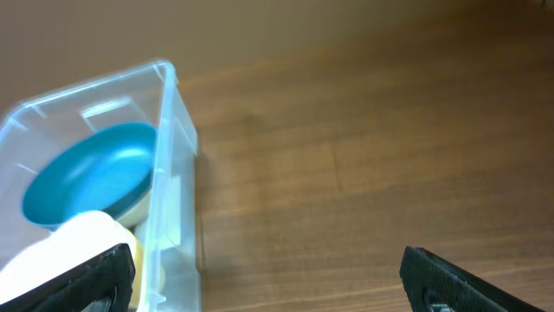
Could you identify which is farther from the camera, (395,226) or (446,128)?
(446,128)

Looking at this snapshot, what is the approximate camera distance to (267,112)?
20.34 inches

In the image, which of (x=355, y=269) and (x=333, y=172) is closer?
(x=355, y=269)

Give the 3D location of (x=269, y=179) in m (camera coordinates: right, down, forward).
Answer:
(-0.007, 0.037, 0.418)

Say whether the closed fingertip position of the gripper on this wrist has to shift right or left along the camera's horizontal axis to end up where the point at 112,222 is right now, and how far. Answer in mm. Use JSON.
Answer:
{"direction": "left", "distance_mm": 157}

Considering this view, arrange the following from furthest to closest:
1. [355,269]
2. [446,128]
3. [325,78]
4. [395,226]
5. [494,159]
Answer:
[325,78] → [446,128] → [494,159] → [395,226] → [355,269]

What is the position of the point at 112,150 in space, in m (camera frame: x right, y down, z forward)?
(-0.280, -0.008, 0.482)

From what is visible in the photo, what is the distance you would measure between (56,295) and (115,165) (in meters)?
0.469

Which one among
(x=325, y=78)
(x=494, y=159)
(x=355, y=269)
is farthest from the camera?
(x=325, y=78)

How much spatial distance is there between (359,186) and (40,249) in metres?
0.363

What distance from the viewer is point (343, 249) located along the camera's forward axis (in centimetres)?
33.1

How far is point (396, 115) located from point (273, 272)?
303 millimetres

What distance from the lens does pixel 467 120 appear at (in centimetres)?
41.1

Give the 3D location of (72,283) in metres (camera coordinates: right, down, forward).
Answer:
(-0.048, 0.031, 0.066)

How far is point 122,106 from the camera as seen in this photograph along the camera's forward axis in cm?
46.9

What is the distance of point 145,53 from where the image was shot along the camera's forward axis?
23.79 inches

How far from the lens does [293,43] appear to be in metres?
0.622

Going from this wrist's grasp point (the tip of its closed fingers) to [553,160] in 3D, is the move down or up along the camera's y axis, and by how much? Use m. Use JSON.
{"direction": "up", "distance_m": 0.028}

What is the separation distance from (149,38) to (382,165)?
0.520m

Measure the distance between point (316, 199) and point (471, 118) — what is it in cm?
26.3

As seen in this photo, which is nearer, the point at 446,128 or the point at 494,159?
the point at 494,159

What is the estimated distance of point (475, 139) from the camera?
0.387 m

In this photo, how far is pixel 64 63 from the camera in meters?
0.602

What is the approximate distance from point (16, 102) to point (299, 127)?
684 mm

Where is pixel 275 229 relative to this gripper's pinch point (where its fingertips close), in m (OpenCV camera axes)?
(0.002, 0.062, 0.270)

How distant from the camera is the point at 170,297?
255 mm

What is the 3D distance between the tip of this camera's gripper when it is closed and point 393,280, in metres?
0.259
